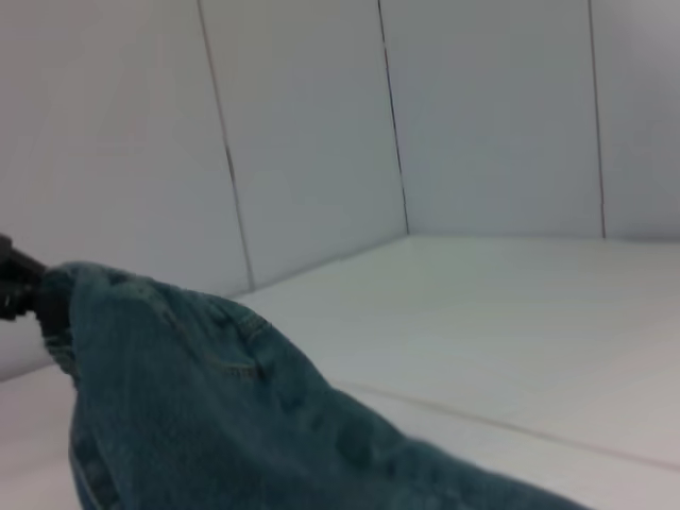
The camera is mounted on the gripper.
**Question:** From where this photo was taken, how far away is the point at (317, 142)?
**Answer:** 996 mm

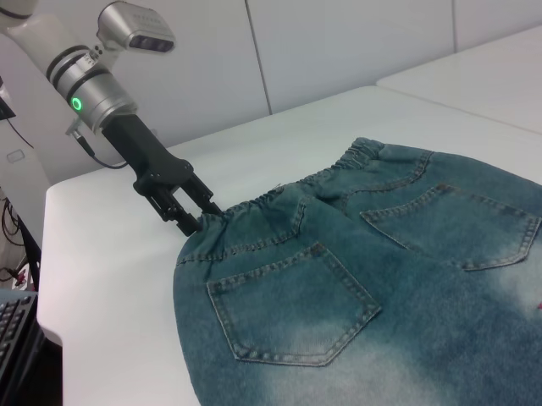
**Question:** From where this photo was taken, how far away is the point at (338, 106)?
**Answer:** 863 mm

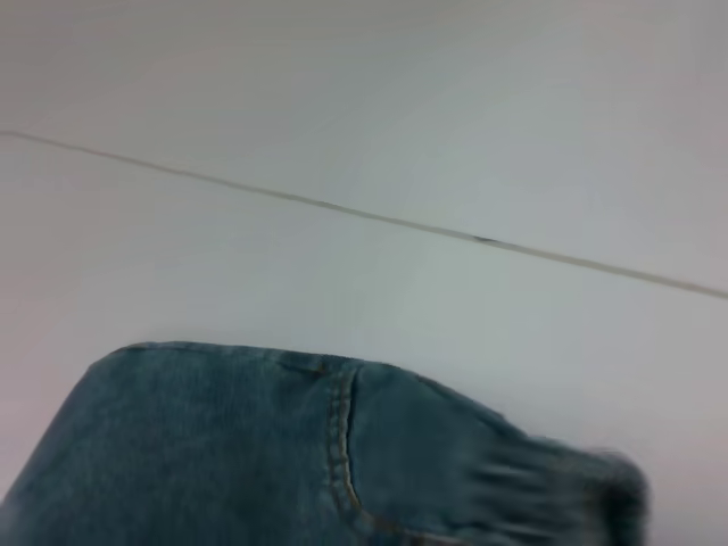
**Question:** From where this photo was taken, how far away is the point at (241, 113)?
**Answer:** 548 mm

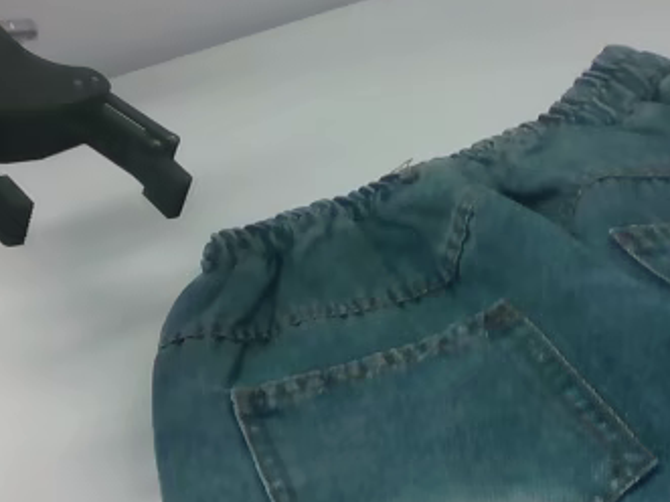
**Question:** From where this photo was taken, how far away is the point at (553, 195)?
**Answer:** 542 mm

